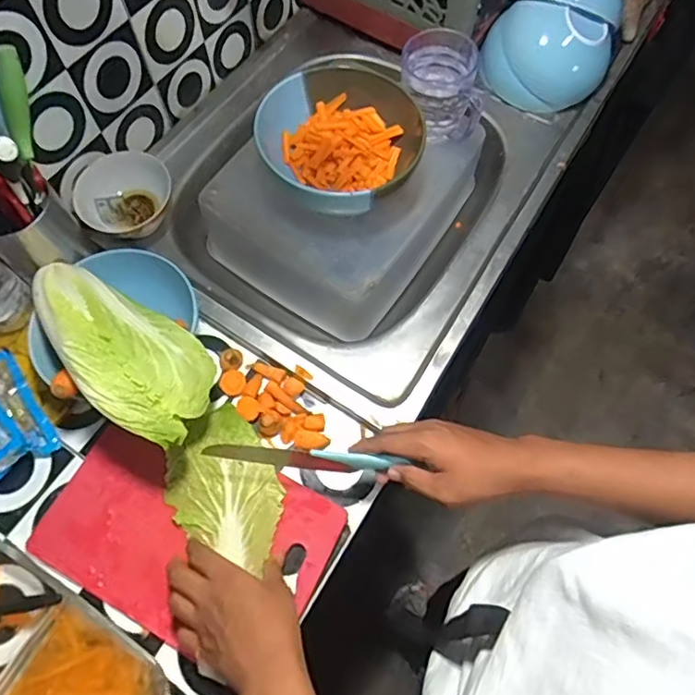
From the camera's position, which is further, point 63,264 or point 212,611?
point 63,264

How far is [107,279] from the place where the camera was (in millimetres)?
647

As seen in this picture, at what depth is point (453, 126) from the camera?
0.72 m

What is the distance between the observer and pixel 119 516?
0.60 metres

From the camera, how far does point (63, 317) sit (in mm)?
548

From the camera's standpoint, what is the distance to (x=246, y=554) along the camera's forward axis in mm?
594

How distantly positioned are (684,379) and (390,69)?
1.25 metres

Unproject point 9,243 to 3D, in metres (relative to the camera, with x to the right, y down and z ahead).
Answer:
(-0.352, -0.110, 0.567)

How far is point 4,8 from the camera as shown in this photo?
0.49m

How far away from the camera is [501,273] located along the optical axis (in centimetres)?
70.2

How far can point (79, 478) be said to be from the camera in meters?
0.61

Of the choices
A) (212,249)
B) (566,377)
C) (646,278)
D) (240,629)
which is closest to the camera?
(240,629)

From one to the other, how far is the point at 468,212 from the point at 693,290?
125.0 cm

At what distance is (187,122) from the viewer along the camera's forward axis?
0.79 metres

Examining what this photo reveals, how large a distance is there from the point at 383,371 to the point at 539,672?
0.36m

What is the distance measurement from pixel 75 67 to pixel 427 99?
1.369 feet

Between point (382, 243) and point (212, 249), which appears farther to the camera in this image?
point (212, 249)

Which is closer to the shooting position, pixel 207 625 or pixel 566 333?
pixel 207 625

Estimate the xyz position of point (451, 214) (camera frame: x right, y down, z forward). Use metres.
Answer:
(0.152, -0.197, 0.796)

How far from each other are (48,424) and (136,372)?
0.16 metres

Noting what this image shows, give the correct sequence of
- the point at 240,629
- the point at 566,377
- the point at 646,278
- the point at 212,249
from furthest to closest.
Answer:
the point at 646,278 > the point at 566,377 > the point at 212,249 > the point at 240,629

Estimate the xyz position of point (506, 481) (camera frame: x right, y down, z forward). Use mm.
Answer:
(133, 109, 478)

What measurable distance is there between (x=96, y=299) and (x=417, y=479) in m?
0.38
